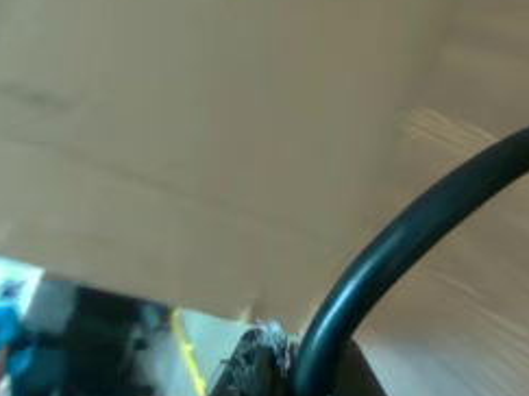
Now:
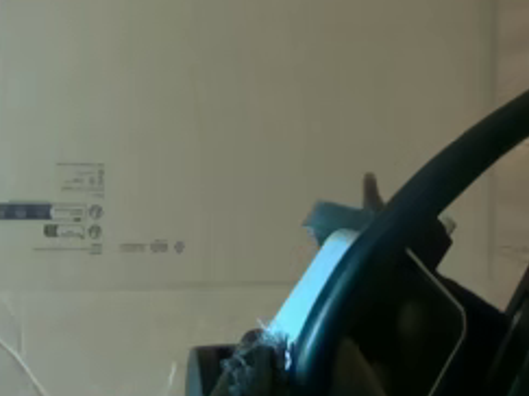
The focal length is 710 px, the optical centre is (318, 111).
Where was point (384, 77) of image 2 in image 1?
[329, 18]
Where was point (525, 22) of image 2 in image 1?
[483, 21]
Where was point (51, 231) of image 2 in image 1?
out of view
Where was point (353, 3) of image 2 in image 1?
out of view
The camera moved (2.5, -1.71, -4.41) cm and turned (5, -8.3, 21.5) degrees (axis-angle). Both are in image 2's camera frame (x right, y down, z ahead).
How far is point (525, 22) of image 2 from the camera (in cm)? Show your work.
Match in image 1: (483, 21)
Lens distortion: small
With the camera's turn undone = (483, 21) rotated by (-5, 8.3, -21.5) degrees = (556, 4)
Shift in x = 556 - 525 = 31 px
Pixels from centre = 556 - 318 = 238 px
Depth = (focal length · move right - pixels from centre · move ahead) / shift = (710 · 2.5 - 238 · (-4.41)) / 31 = (1775 - (-1049.58)) / 31 = 2824.58 / 31 = 91.1 cm
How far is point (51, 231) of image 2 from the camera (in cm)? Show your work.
Match in image 1: out of view, so can't triangulate
Depth ≈ 84.2 cm
